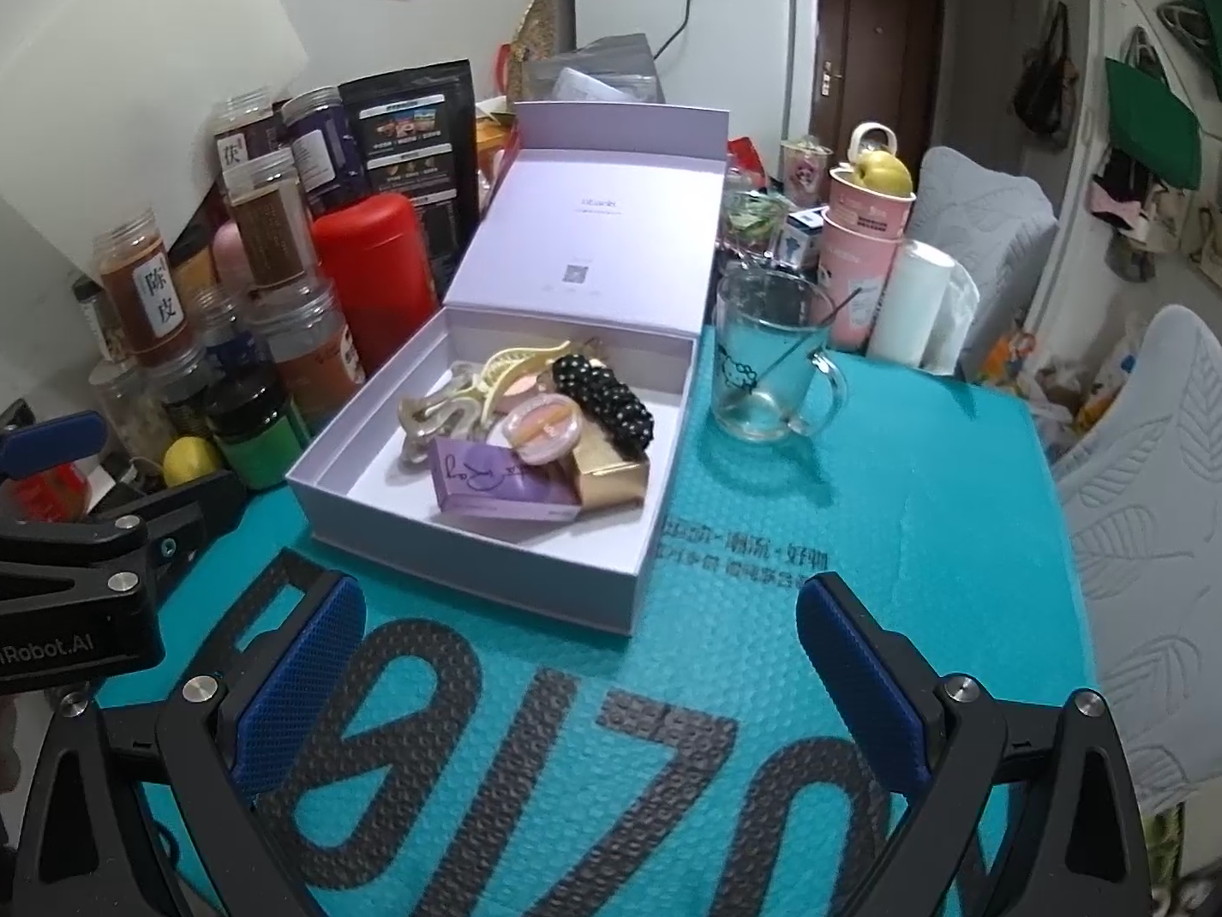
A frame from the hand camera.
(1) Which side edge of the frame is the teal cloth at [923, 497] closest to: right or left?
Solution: Right
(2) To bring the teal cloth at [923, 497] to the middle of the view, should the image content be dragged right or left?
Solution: Left
